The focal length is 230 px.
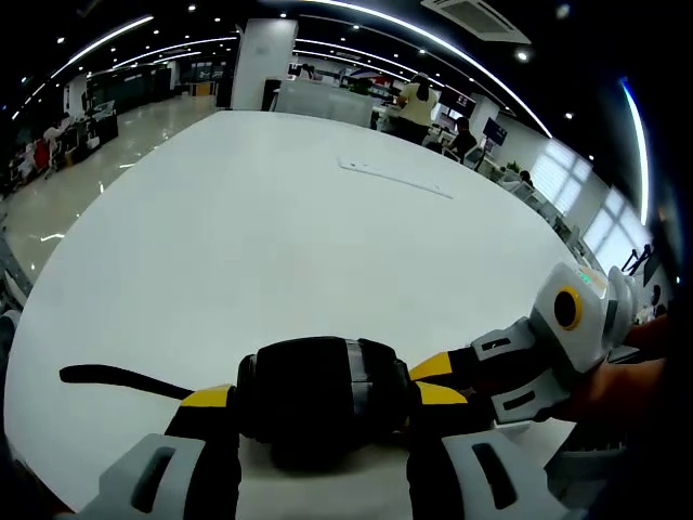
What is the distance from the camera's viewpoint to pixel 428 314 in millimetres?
225

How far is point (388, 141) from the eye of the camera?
2.566ft

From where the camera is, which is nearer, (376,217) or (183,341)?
(183,341)

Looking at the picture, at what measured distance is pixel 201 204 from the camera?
254mm

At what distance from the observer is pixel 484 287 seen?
291 millimetres

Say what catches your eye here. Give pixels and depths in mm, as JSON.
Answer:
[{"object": "black tape measure", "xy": [314, 379], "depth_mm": 78}]

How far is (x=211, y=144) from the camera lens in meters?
0.40

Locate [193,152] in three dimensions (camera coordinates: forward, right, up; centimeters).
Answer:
(35.9, -29.6, 25.2)

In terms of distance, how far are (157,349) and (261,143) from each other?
0.48 metres

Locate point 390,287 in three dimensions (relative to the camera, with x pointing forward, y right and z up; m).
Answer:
(0.238, 0.058, -0.015)

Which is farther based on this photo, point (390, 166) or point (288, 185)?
point (390, 166)

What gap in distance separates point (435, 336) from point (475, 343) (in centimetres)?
5.7

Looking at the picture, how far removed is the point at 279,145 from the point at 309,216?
0.29 m

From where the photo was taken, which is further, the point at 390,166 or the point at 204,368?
the point at 390,166

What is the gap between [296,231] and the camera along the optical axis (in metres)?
0.26

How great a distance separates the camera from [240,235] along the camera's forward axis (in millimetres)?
233

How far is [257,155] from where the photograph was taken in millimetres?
390

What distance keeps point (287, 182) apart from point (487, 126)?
3.67 meters
